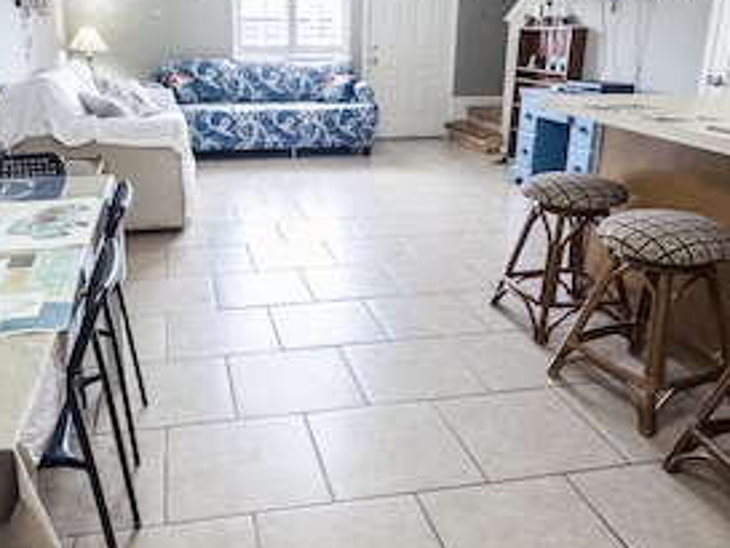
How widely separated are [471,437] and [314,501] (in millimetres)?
594

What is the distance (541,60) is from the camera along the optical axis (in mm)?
6163

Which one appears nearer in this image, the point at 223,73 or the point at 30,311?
the point at 30,311

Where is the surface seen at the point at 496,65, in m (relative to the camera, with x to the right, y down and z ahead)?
(1.44, -2.35, 8.00)

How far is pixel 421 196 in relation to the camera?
17.5ft

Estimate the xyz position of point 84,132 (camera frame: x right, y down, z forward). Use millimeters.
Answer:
(-1689, -849, 4049)

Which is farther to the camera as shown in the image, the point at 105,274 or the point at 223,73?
the point at 223,73

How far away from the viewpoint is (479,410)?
7.94 feet

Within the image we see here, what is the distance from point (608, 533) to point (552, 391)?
0.74 metres

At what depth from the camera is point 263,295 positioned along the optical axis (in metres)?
3.33

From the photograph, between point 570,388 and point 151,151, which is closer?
point 570,388

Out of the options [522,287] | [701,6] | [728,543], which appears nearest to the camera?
[728,543]

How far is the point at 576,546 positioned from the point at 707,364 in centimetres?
119

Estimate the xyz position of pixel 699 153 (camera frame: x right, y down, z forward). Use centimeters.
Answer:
(120, -44, 265)

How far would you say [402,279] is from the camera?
11.8ft

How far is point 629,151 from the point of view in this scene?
3035 millimetres

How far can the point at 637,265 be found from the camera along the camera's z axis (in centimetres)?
226

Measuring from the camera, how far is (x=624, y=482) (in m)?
2.08

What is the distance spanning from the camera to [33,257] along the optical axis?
1.48 meters

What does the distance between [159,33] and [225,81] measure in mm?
853

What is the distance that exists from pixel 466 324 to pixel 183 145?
213 cm

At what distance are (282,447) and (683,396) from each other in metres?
1.45

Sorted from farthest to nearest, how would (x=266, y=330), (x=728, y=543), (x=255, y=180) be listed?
(x=255, y=180) → (x=266, y=330) → (x=728, y=543)
